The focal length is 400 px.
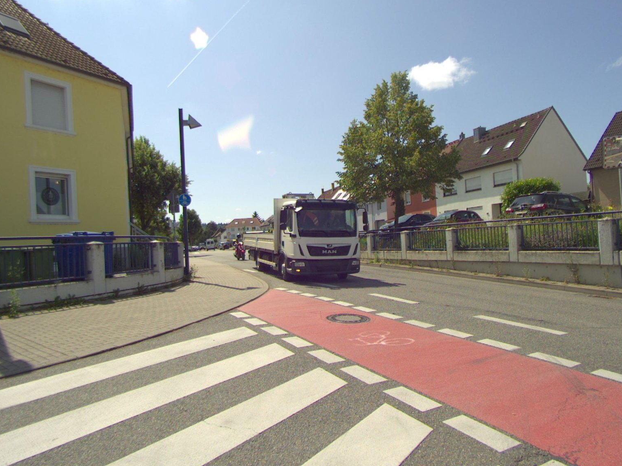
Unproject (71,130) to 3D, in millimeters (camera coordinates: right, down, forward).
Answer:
(-8544, -3498, 14090)

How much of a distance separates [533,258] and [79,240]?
12.5 metres

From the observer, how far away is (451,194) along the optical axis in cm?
4490

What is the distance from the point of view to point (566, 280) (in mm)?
11327

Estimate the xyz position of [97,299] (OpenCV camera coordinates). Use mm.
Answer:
(-4747, 1436, 8827)

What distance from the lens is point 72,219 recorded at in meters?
14.0

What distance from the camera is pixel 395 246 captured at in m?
18.6

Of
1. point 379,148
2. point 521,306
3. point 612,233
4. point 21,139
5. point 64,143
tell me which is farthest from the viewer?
point 379,148

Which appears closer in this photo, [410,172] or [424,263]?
[424,263]

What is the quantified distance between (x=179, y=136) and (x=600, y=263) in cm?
1298

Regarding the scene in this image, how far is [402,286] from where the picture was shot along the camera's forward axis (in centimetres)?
1077

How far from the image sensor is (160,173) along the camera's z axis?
143 ft

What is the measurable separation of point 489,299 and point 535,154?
112 ft

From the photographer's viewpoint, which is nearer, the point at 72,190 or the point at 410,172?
the point at 72,190

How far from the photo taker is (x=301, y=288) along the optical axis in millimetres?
10375

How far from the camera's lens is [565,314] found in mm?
7500

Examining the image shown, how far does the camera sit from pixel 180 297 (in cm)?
880

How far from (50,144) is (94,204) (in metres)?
2.40

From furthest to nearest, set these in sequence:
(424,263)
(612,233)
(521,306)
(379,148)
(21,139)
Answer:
(379,148)
(424,263)
(21,139)
(612,233)
(521,306)

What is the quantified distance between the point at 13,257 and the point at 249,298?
4904 mm

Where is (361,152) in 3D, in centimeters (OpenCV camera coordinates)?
(256, -396, 2063)

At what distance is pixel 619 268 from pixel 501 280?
9.58ft

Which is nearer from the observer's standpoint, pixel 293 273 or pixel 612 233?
pixel 612 233
